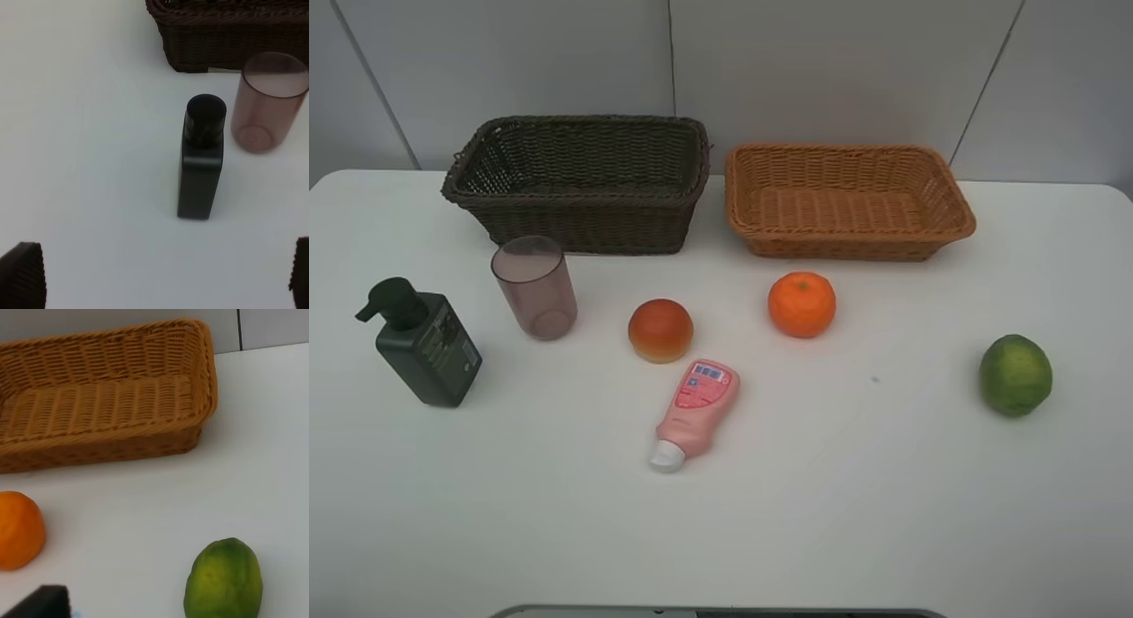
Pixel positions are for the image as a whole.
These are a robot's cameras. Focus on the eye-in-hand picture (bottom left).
* **forward distance from fingertips along the gripper's axis to the lime @ 223,591 (millimeters):** 203
